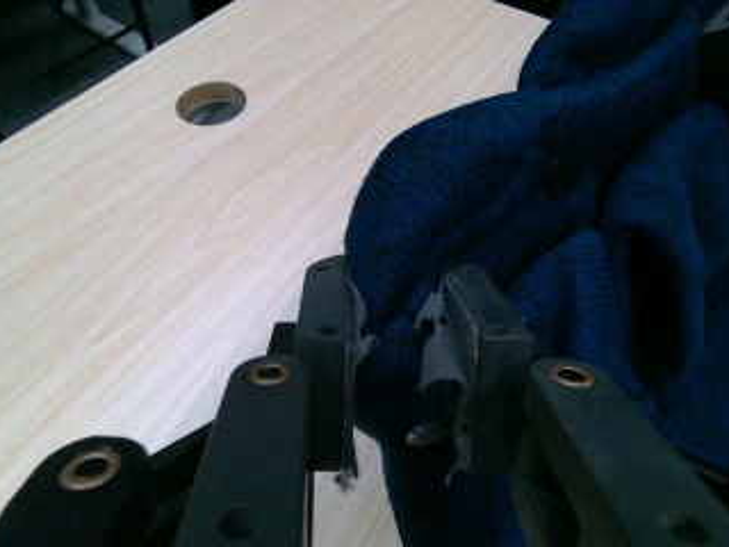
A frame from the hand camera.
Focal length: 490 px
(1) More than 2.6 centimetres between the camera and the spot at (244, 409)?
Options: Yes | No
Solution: Yes
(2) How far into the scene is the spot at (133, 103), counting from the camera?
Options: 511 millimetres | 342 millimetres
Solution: 342 millimetres
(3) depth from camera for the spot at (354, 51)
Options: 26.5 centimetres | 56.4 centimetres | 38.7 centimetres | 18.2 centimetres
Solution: 38.7 centimetres
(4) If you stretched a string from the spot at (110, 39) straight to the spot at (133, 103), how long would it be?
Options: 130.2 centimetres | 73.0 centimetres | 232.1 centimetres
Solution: 130.2 centimetres
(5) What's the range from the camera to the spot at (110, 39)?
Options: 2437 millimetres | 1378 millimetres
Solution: 1378 millimetres
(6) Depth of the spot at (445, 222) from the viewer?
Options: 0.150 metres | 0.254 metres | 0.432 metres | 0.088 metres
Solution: 0.088 metres
